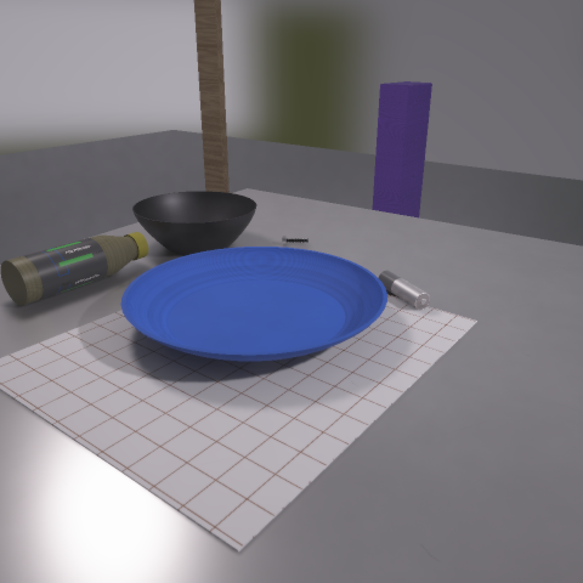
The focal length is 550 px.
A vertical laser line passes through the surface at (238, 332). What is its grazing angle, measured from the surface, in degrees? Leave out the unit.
90
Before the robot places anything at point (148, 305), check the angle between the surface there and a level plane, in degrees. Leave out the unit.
35
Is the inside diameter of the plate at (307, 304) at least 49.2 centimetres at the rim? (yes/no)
No
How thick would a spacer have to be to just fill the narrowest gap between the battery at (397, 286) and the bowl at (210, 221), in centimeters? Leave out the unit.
18.0
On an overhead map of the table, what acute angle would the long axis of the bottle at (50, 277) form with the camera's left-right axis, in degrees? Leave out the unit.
52
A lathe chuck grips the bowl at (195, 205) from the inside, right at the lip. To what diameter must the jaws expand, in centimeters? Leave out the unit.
14.6
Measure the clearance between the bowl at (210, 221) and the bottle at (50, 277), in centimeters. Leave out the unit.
1.4
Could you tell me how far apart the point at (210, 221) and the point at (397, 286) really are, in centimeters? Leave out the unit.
30.7
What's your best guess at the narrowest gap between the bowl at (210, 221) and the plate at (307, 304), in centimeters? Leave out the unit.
3.9
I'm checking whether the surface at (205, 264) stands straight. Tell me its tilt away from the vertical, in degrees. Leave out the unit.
51
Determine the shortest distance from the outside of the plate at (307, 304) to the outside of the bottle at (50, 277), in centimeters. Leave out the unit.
6.2
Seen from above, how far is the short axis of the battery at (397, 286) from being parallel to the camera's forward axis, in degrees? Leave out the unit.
65
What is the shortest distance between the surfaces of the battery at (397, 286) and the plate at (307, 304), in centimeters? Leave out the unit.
2.8
